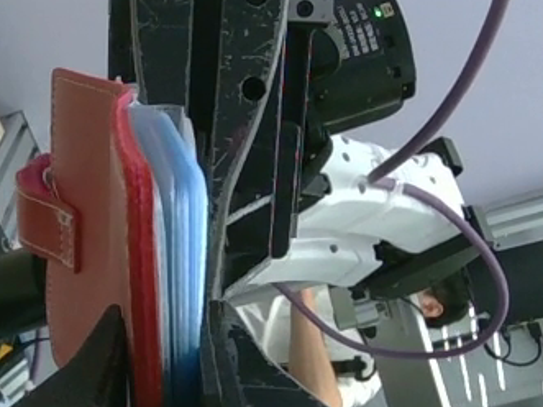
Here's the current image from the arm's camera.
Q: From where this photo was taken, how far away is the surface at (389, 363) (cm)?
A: 118.8
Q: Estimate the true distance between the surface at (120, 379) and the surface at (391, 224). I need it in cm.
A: 41.9
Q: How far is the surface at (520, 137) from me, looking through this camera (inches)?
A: 33.9
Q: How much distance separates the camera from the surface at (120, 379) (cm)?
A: 11.0
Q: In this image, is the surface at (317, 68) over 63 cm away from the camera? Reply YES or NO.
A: NO
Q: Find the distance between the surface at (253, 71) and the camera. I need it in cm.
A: 23.3
